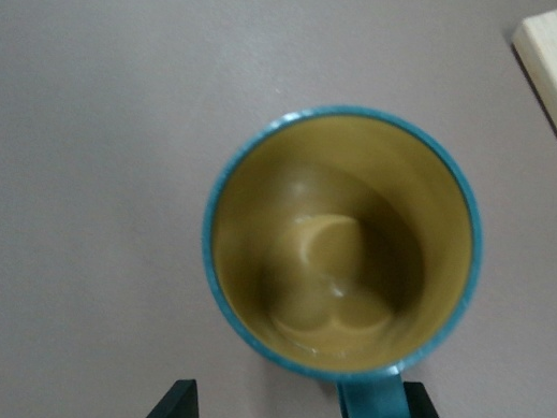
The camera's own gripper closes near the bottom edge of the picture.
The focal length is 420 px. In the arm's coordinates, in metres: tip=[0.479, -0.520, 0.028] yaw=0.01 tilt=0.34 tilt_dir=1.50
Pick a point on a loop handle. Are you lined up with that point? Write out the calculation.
Loop handle: at (370, 415)
Going straight down, the gripper lands at: (302, 402)
Gap right in the image ≈ 0.023 m
Gap up in the image ≈ 0.003 m
Image right, in the arm's axes = (cos(yaw), sin(yaw)) = (cos(0.01), sin(0.01)) = (1.000, 0.010)
Image up, in the arm's axes = (-sin(yaw), cos(yaw)) = (-0.010, 1.000)
Move = gap right × image right + gap up × image up = 0.023 × (1.000, 0.010) + 0.003 × (-0.010, 1.000) = (0.023, 0.003) m
Goal = tip + move = (0.479, -0.520) + (0.023, 0.003) = (0.502, -0.517) m
Distance to move = √(0.023² + 0.003²) = 0.023 m
Lined up (within 0.02 m)? 0.023 ≥ 0.02, so no
